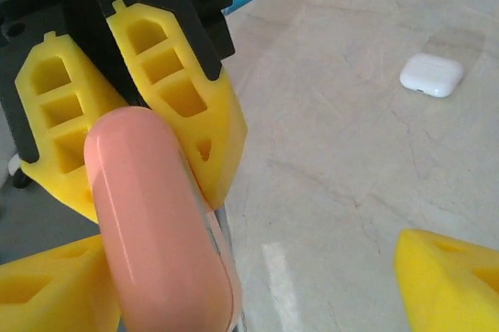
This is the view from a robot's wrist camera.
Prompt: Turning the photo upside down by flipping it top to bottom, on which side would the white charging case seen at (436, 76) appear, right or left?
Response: right

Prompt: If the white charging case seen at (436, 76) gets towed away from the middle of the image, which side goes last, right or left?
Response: left

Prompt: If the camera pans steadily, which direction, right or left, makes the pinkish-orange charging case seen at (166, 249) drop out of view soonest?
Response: right

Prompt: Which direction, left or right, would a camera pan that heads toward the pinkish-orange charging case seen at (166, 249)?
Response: left

